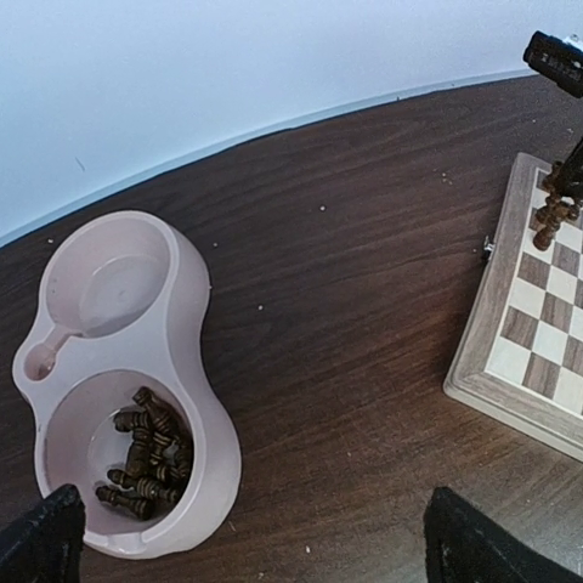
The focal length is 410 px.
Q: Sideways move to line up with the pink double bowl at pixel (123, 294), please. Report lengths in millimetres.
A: Left by 125 millimetres
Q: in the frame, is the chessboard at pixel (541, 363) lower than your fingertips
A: No
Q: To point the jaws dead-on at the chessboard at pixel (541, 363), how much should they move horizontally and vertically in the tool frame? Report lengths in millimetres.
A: Right by 222 millimetres; down by 63 millimetres
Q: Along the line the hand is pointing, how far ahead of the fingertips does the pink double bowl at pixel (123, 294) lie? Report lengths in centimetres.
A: 27.8 centimetres
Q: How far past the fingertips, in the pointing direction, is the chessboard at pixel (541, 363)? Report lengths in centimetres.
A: 15.8 centimetres
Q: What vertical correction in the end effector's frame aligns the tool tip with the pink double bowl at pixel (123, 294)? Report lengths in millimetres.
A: Down by 59 millimetres
